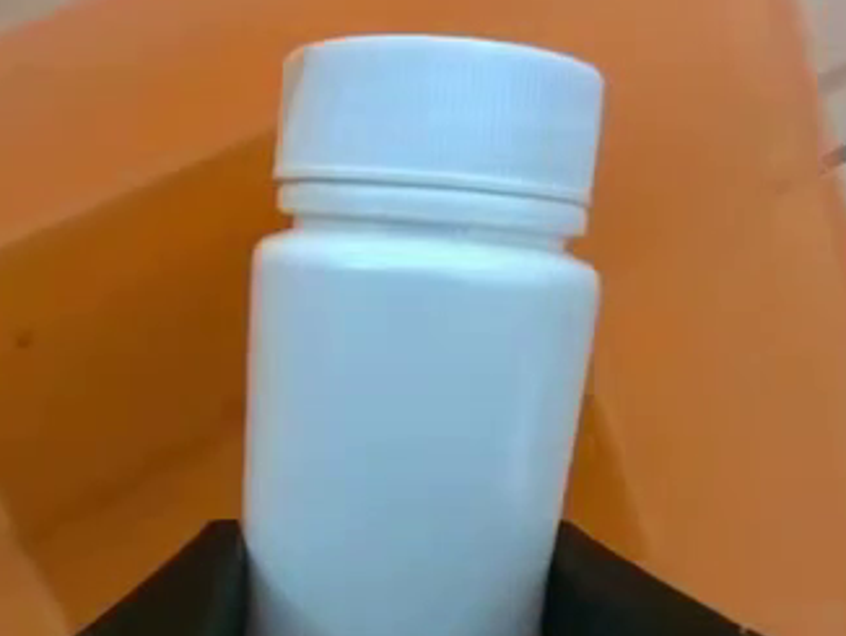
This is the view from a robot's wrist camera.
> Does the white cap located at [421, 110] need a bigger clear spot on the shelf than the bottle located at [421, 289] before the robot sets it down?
no
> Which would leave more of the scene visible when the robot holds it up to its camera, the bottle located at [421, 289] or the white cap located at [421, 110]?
the white cap
